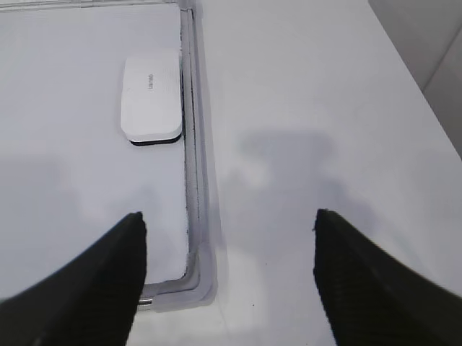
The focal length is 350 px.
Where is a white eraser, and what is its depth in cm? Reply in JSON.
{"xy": [151, 90], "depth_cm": 39.5}
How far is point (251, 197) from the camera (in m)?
0.346
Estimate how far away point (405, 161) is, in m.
0.373
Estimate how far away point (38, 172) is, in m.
0.357
